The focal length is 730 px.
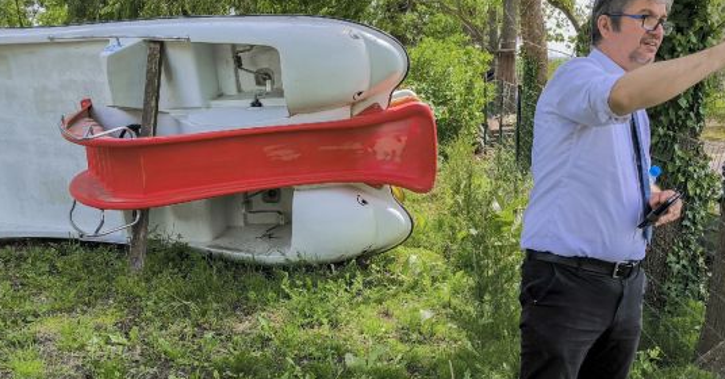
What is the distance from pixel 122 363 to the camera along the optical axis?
4437 mm

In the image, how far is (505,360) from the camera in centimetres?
377

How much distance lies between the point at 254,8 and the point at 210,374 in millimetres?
17151

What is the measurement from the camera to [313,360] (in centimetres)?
442

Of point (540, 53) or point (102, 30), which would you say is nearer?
point (102, 30)

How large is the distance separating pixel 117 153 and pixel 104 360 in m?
1.89

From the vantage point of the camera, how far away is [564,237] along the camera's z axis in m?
2.17

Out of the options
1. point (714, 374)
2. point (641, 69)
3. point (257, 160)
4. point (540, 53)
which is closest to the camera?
point (641, 69)

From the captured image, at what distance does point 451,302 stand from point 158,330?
2038 millimetres

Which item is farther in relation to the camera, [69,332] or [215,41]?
[215,41]

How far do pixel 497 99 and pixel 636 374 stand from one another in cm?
1128

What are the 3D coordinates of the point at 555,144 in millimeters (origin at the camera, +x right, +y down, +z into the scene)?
(582, -137, 2197)

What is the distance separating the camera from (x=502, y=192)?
619cm

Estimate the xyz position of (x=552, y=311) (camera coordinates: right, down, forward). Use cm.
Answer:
(58, 37, 219)

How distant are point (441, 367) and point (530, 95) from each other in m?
8.13

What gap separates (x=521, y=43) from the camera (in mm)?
14546

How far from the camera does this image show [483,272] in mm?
4260

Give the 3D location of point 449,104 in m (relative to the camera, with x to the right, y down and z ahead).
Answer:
(1.54, -1.49, 12.90)

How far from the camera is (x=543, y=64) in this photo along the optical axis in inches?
571

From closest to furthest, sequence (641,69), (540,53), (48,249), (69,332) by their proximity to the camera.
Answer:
1. (641,69)
2. (69,332)
3. (48,249)
4. (540,53)

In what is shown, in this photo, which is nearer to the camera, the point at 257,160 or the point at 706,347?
the point at 706,347

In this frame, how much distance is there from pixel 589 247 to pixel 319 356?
261 cm

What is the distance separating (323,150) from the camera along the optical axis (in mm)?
5680
